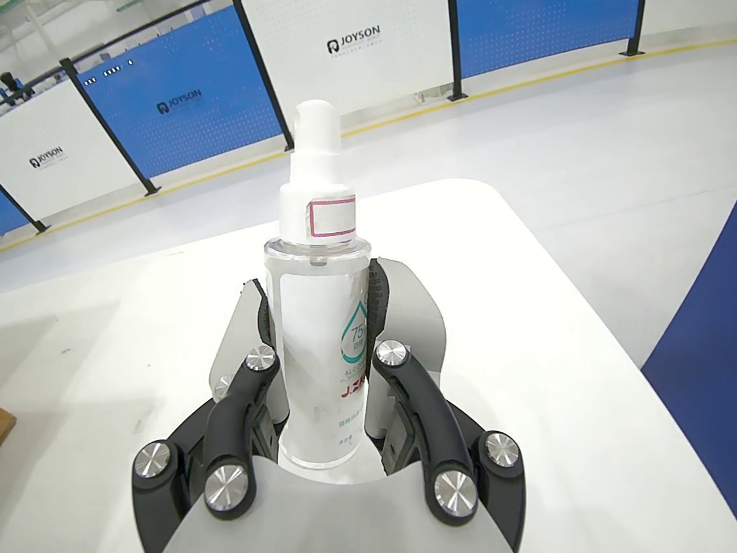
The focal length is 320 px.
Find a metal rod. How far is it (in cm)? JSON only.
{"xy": [65, 62], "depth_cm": 223.3}
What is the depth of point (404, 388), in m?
0.077
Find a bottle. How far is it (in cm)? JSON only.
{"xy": [316, 264], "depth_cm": 9.6}
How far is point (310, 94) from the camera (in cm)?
244.4
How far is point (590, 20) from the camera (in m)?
2.169
